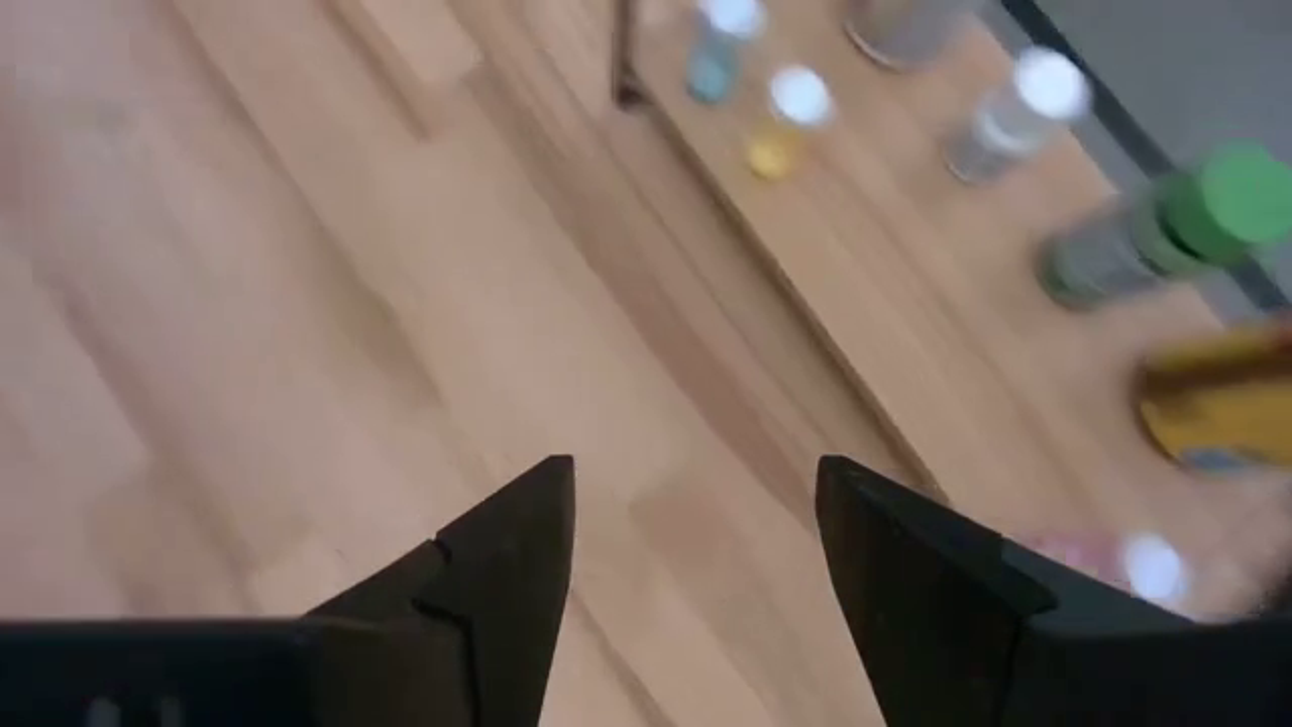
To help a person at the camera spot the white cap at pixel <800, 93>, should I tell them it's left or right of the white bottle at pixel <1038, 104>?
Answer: Left
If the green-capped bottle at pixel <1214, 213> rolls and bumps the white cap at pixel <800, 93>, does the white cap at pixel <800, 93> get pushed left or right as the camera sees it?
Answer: Left
